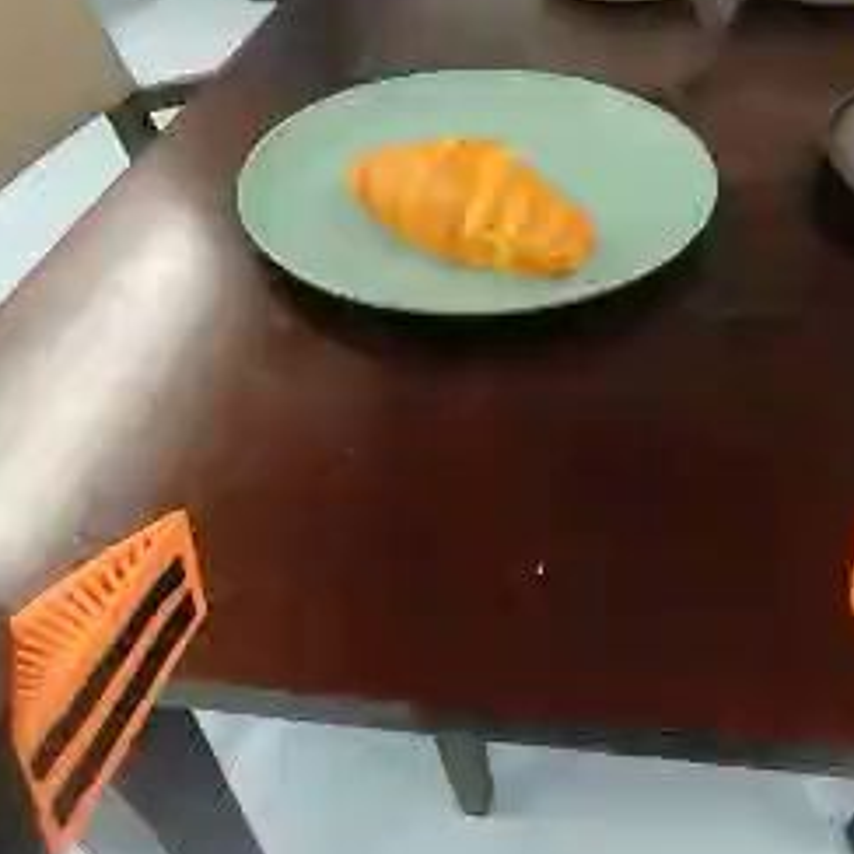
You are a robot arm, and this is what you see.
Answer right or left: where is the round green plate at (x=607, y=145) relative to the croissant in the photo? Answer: right
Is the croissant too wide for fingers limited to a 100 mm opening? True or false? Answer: false
